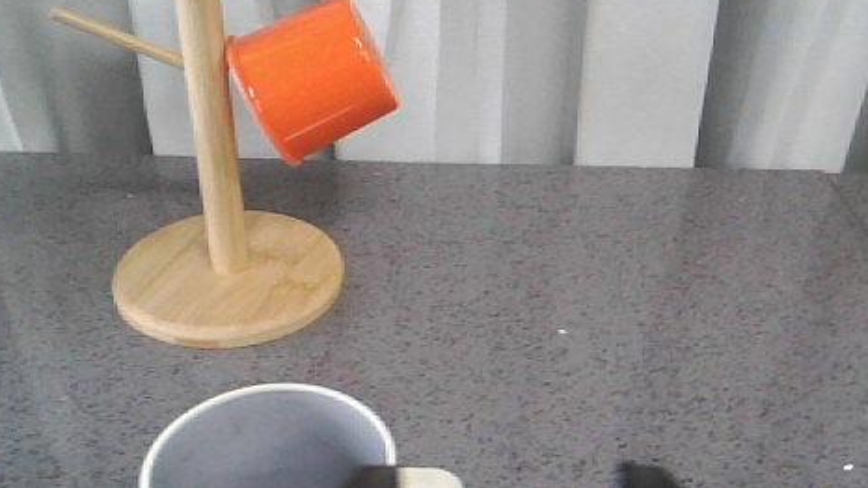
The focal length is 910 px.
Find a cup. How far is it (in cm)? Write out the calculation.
Position in the image: (311, 77)
Endpoints: (252, 106), (372, 43)
Span in pixels = √((372 − 252)² + (106 − 43)²) = 136 px
True span ≈ 7.0 cm
Depth = focal length × true span / span in pixels = 910 × 7.0 / 136 = 46.8 cm
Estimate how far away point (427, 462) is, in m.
0.447
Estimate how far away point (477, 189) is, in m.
0.667
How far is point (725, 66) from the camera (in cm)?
67.9
